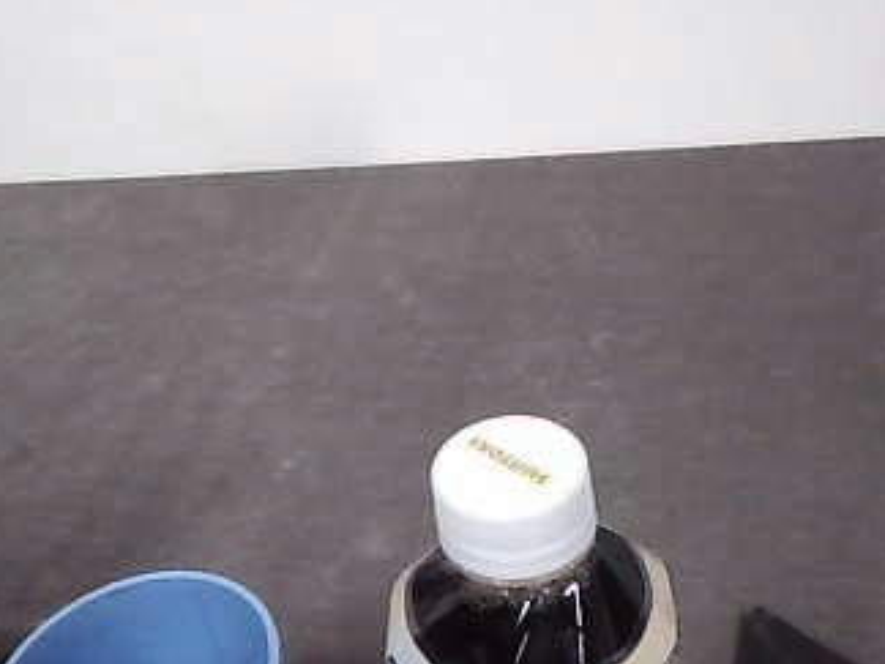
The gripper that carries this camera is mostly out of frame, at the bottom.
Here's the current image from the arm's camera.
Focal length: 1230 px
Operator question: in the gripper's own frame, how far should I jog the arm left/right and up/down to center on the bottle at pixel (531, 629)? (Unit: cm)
3.3cm right, 6.1cm down.
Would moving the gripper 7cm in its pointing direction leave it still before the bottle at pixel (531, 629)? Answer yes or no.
Yes.
